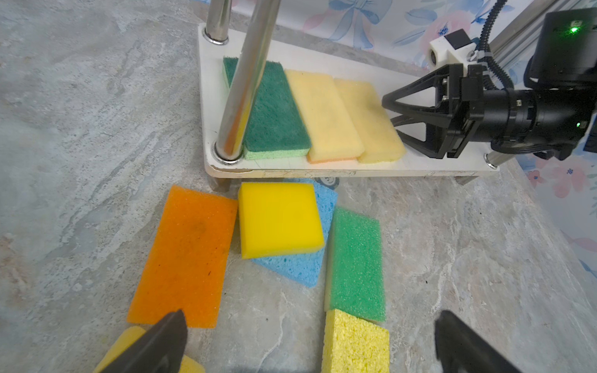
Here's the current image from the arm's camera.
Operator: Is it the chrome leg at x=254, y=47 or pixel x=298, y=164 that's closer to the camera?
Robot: chrome leg at x=254, y=47
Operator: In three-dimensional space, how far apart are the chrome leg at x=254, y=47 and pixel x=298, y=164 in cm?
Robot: 14.2
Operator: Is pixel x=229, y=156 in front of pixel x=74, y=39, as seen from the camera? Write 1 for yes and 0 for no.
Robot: 1
